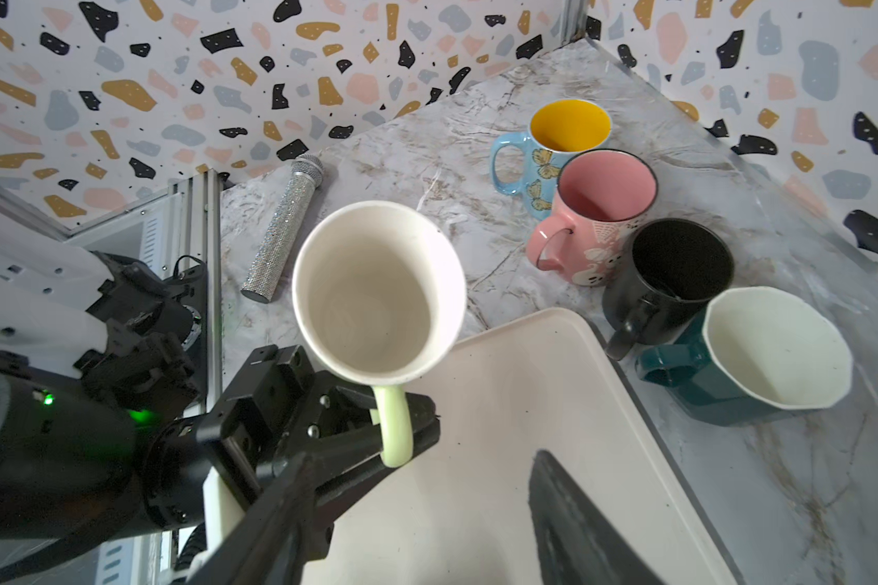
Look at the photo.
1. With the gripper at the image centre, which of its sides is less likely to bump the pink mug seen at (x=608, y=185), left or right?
left
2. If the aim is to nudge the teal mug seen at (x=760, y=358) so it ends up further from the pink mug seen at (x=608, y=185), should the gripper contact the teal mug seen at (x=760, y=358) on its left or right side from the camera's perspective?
left
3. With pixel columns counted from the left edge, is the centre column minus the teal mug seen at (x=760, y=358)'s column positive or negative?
negative
